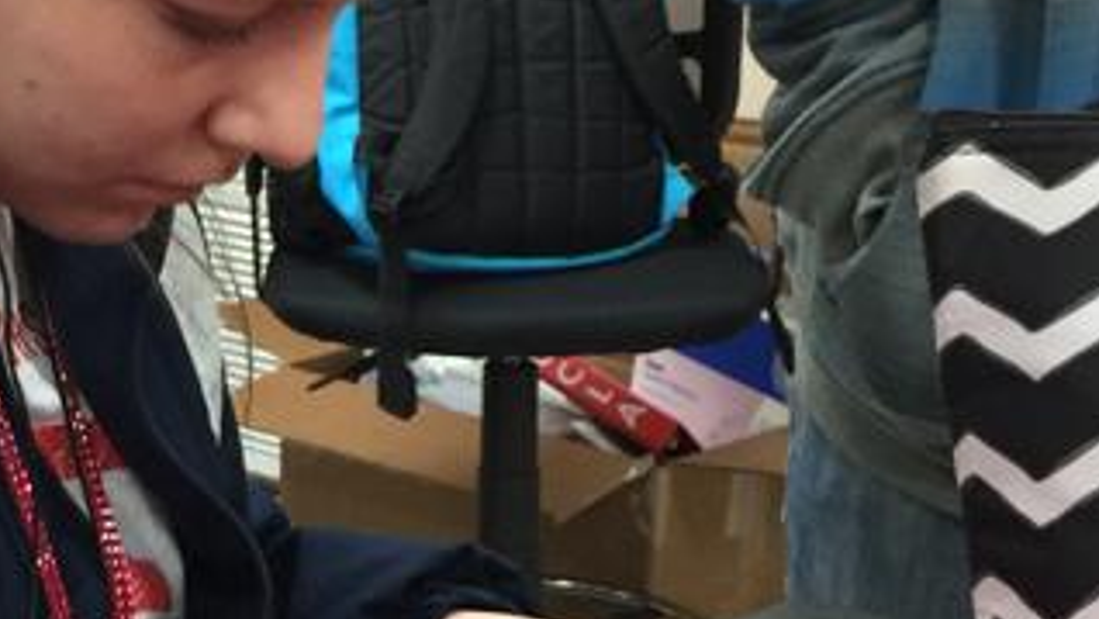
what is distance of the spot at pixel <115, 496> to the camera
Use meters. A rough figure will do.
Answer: Approx. 1.05 m
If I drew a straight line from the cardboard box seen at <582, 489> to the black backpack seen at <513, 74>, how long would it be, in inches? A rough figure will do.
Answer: Approx. 18 in
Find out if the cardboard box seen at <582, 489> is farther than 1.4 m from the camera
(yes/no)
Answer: Yes
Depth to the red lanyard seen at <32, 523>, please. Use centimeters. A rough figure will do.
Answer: Approx. 99 cm
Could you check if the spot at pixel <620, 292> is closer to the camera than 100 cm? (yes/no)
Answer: No
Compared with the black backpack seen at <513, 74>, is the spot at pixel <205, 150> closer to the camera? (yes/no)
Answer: Yes
